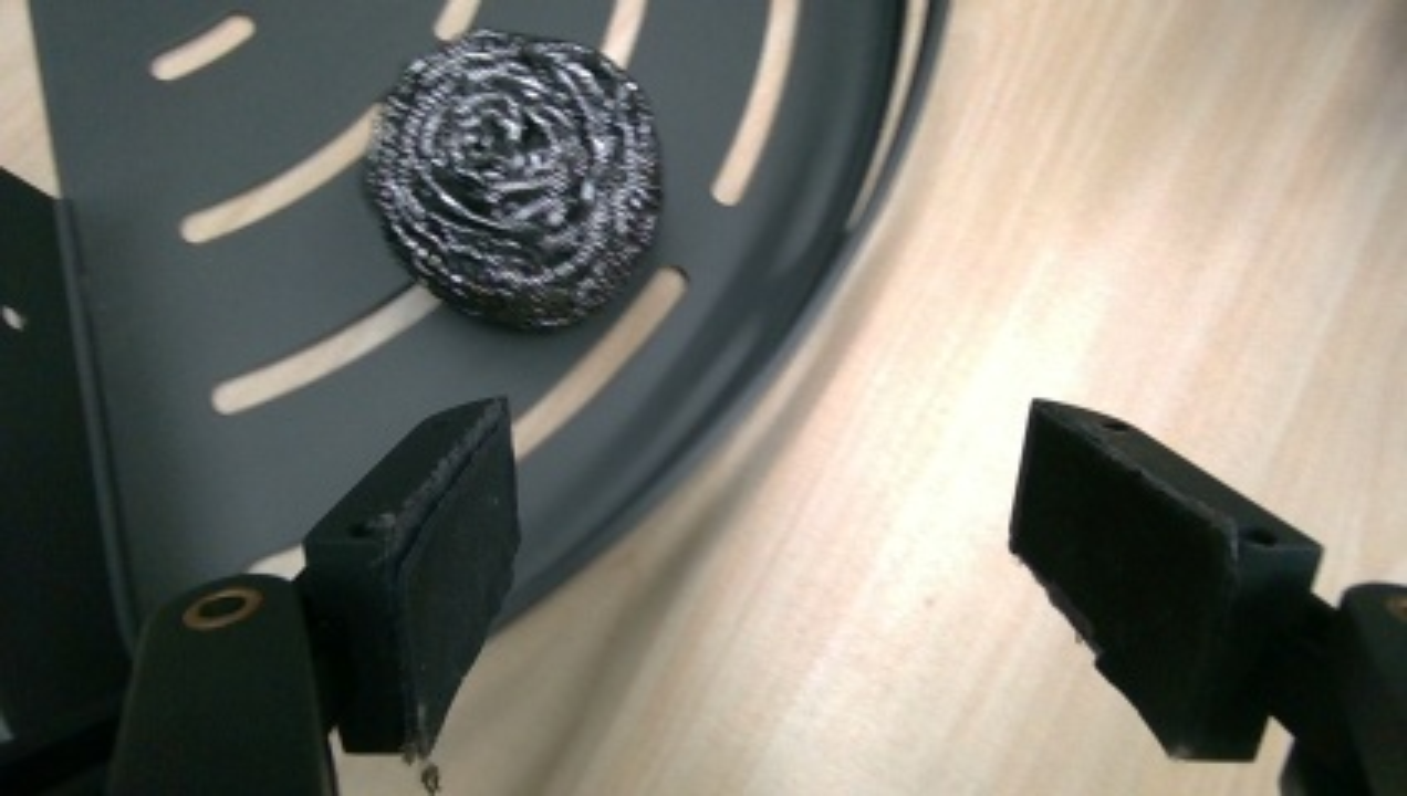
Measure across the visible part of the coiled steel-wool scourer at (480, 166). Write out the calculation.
True span ≈ 5.6 cm
Endpoints: (377, 136), (657, 219)
Span in the image = √((657 - 377)² + (219 - 136)²) = 292 px
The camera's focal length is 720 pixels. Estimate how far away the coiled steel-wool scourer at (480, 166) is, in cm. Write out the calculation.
Depth = focal length · true span / span in the image = 720 · 5.6 / 292 = 13.8 cm
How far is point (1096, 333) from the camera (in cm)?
19.1
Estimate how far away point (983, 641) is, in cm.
17.3
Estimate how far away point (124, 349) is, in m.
0.158
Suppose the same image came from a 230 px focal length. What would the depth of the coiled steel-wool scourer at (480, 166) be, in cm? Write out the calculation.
Depth = focal length · true span / span in the image = 230 · 5.6 / 292 = 4.4 cm
